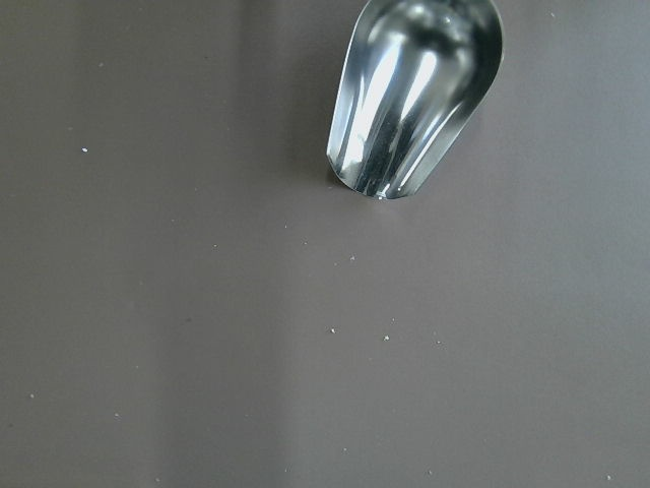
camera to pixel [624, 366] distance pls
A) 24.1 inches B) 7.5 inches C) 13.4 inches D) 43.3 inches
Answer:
C
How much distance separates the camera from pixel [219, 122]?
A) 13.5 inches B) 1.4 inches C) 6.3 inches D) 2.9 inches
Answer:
A
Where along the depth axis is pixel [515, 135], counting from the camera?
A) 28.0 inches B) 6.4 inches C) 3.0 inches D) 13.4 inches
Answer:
D
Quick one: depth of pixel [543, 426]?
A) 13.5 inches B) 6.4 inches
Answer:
A
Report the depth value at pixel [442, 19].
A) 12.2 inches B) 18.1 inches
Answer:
A
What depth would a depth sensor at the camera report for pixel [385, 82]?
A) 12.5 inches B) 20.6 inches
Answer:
A
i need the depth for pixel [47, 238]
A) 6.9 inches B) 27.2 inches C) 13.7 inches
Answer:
C
